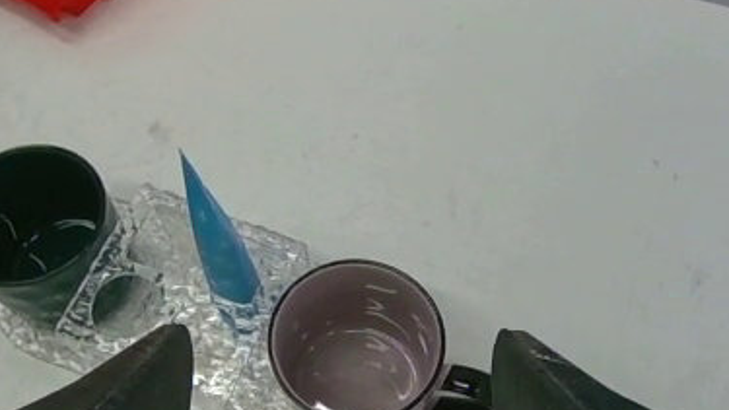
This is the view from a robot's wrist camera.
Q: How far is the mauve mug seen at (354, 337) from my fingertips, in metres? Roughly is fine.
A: roughly 0.32 m
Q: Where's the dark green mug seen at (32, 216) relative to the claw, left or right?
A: I'd say left.
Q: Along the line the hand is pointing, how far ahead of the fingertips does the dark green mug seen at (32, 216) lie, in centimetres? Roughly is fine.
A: Still 24 cm.
